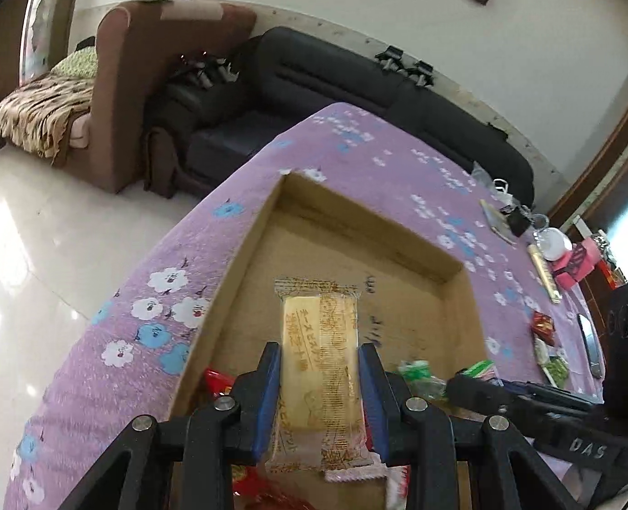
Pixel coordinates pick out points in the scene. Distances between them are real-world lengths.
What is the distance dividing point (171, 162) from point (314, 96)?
2.468 feet

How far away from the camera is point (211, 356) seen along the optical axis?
0.140 m

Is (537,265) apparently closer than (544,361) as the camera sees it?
No

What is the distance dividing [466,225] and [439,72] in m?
1.384

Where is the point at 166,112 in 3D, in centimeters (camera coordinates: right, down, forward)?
(-60.4, -59.8, 93.0)

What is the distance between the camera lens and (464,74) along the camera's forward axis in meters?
1.195

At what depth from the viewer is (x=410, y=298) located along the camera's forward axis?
0.242 m

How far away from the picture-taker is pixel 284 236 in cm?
23.0

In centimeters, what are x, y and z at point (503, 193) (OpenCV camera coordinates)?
(102.9, -35.7, 124.8)

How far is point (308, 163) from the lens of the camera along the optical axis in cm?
32.5

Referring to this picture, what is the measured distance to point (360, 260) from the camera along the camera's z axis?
0.809ft

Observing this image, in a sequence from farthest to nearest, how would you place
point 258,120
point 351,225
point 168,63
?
point 258,120, point 168,63, point 351,225

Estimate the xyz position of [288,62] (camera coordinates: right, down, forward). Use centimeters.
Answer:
(-13.6, -101.4, 120.4)

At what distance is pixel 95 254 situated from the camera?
0.881 meters

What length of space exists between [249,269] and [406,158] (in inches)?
17.19

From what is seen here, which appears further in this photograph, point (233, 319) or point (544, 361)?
point (544, 361)

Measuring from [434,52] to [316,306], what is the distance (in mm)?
1718

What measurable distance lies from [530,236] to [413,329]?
555 millimetres

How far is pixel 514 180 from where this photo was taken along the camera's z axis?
4.252 feet

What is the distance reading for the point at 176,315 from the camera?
15.1 cm

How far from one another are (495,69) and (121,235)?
211.8 cm

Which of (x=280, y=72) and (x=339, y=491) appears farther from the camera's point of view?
(x=280, y=72)

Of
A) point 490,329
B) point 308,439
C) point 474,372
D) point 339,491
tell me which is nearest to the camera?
point 308,439
